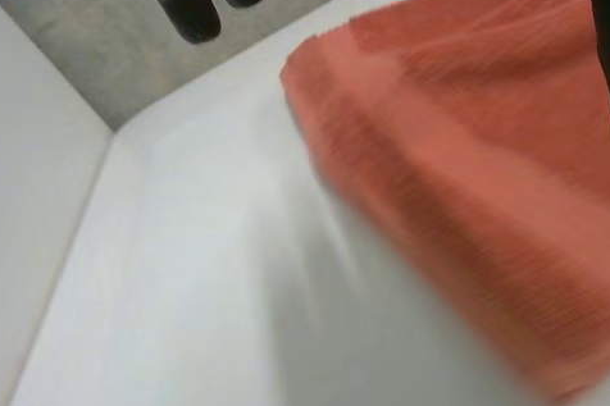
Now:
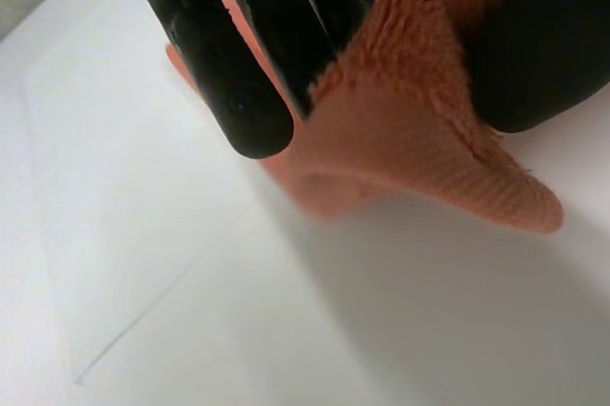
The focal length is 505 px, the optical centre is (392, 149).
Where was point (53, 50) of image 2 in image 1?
[187, 125]
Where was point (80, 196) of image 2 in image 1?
[164, 284]
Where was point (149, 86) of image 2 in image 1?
[266, 183]
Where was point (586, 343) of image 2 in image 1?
out of view
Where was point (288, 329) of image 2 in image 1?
out of view
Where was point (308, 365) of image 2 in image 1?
out of view
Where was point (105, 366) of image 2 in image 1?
out of view
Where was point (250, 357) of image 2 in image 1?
out of view
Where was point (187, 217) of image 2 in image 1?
[270, 350]
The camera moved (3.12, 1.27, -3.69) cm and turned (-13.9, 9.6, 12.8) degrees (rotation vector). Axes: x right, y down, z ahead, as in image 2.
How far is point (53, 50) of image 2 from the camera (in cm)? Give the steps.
Same point in image 1: (187, 125)
Lens distortion: small
Corrected for the turn = (187, 125) rotated by (13.9, -9.6, -12.8) degrees = (57, 54)
Parallax in x = 57 − 53 = 4 px, too small to triangulate
Depth by eye ≈ 50.0 cm
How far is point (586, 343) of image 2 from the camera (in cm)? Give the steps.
Same point in image 1: out of view, so can't triangulate
Depth by eye ≈ 14.7 cm
